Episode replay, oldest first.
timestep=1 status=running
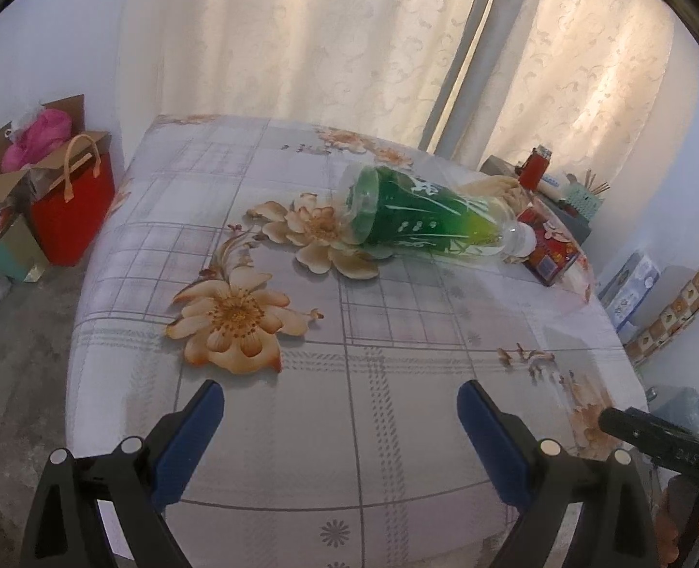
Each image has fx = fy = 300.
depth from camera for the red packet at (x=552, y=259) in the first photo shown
The red packet at (x=552, y=259) in the first photo shown sits about 30.8 cm away.
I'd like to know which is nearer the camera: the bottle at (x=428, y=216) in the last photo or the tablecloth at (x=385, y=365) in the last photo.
The tablecloth is nearer.
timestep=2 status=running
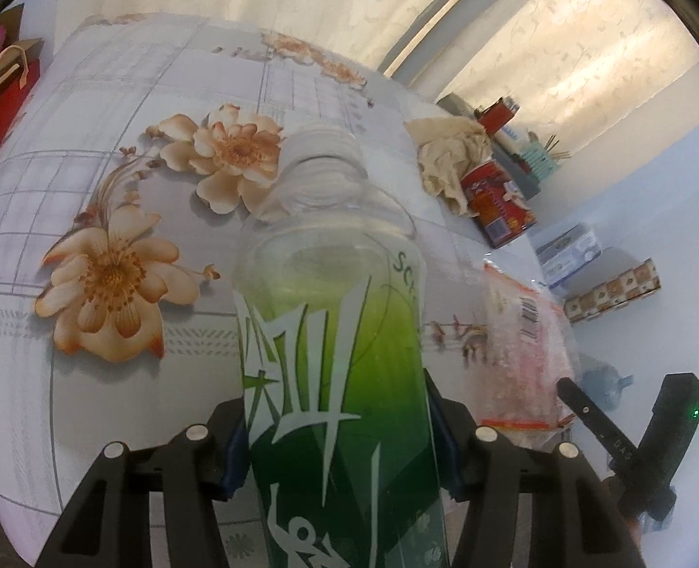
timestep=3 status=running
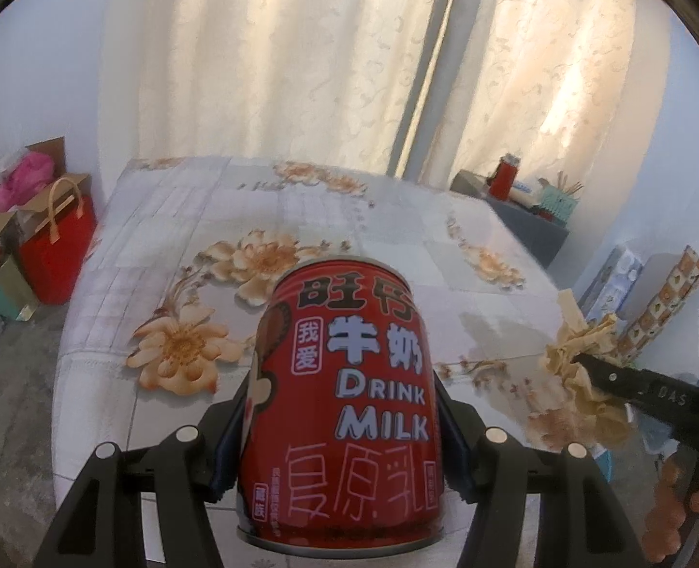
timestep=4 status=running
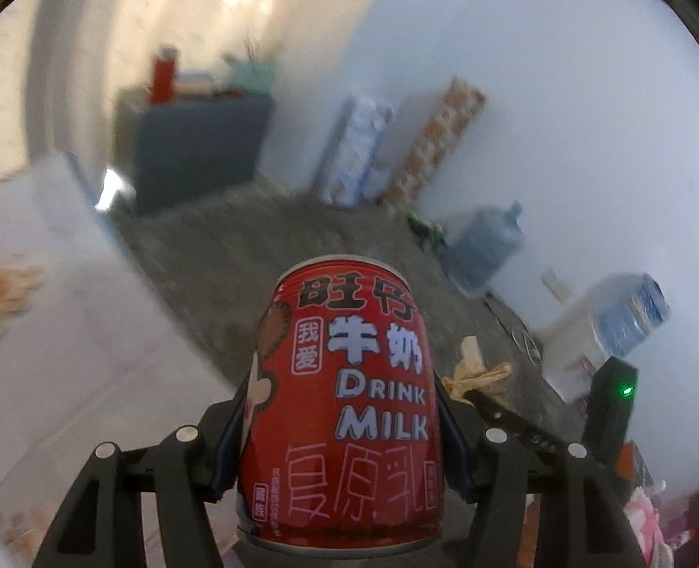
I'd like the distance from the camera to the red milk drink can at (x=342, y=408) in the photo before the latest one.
6.8 cm from the camera.
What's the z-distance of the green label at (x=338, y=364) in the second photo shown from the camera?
About 7.5 cm from the camera.
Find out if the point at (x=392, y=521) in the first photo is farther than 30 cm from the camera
Nope
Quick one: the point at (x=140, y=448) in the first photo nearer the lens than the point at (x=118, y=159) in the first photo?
Yep
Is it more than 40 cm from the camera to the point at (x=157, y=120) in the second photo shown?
Nope
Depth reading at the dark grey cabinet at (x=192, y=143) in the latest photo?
About 82.1 cm.
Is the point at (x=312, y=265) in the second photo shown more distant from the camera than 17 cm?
Nope
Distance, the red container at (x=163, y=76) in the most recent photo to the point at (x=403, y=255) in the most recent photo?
That's roughly 118.9 cm.
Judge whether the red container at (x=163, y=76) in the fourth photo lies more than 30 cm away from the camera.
Yep
